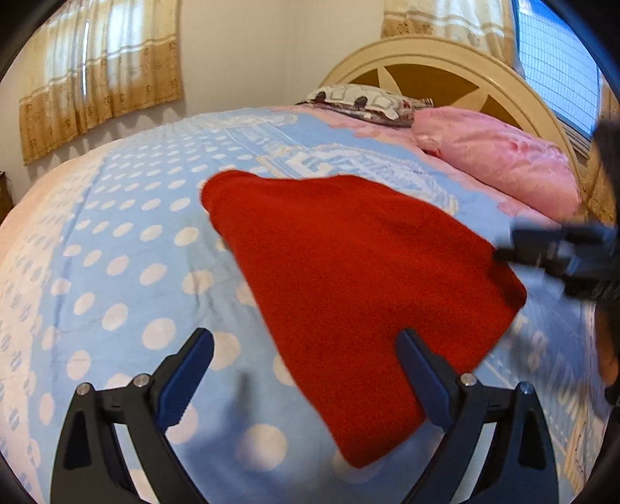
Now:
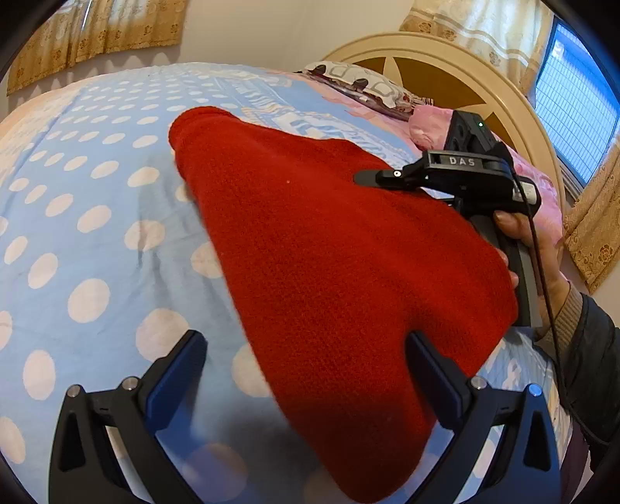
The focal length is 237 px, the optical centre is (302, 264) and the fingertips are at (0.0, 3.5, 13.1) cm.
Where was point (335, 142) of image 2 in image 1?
[340, 177]
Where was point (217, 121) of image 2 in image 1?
[238, 184]
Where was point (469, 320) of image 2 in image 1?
[468, 314]
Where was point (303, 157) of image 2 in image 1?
[312, 198]
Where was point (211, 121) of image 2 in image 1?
[233, 184]
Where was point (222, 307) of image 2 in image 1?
[261, 326]
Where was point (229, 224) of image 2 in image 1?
[259, 265]
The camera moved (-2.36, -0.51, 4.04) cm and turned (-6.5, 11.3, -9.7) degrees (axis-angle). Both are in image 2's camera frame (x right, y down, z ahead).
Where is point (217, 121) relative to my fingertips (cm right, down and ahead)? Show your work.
Same point in image 1: (238, 184)
Lens distortion: too large to triangulate
Depth by eye: about 15.2 cm
Right of the camera: about -6.6 cm
Down from the camera: about -11.2 cm
Offset = (right, down, depth) - fingertips = (-6.6, -11.2, 15.2) - (0.0, 3.5, 13.1) = (-6.6, -14.7, 2.1) cm
Is that point where the fingertips would close? no
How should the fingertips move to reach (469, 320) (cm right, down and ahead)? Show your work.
Same point in image 1: (468, 314)
Lens distortion: too large to triangulate
Depth by eye: about 11.5 cm
Right of the camera: about 10.2 cm
Down from the camera: about 3.3 cm
Offset = (right, down, depth) - fingertips = (10.2, 3.3, 11.5) - (0.0, 3.5, 13.1) = (10.2, -0.2, -1.6) cm
Is that point where the fingertips would close? no
